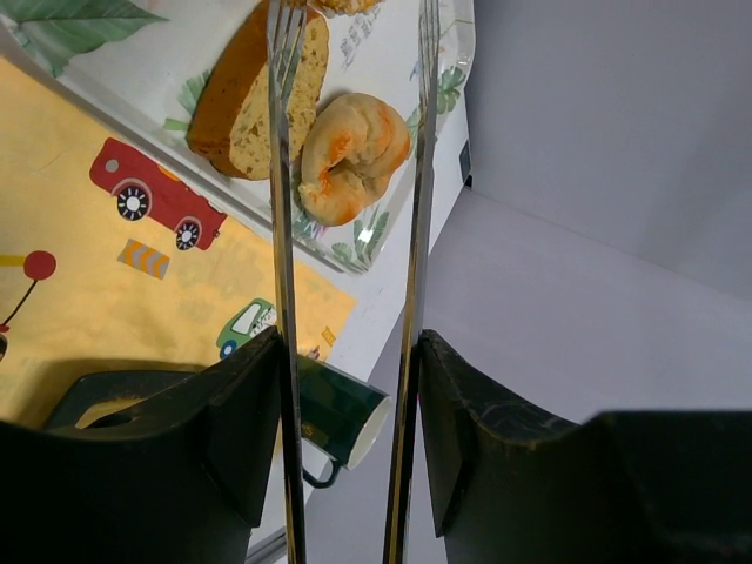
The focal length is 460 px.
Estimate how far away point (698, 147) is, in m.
0.524
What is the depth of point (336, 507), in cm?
84.4
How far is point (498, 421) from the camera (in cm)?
7.5
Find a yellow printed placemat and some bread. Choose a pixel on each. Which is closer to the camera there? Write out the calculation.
Yellow printed placemat: pixel (126, 273), depth ≈ 25.4 cm
Bread: pixel (356, 147), depth ≈ 34.2 cm
Depths: 25.4 < 34.2
Answer: yellow printed placemat
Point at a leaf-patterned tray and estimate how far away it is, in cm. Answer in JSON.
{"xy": [139, 58], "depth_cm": 20.7}
